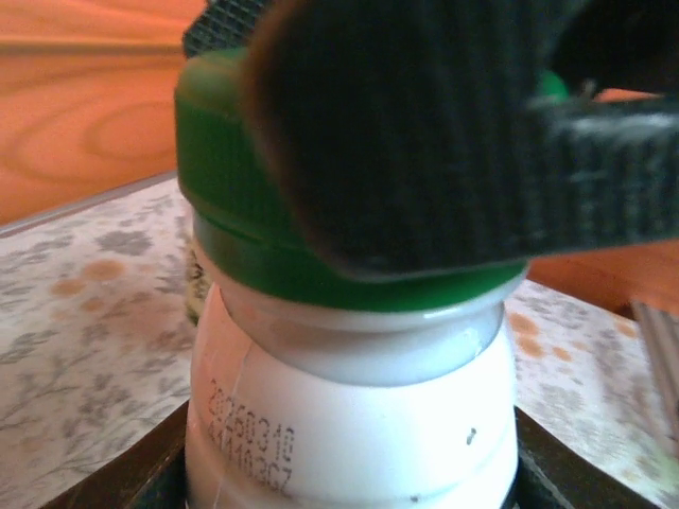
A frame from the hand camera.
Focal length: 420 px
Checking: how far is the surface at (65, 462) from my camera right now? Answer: around 26.9 centimetres
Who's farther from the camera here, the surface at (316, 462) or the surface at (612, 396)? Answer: the surface at (612, 396)
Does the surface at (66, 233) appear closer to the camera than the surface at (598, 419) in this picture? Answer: no
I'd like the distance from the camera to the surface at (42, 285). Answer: around 40.0 centimetres
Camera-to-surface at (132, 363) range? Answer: around 34.6 centimetres
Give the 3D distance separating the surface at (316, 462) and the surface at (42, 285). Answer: around 45.0 centimetres
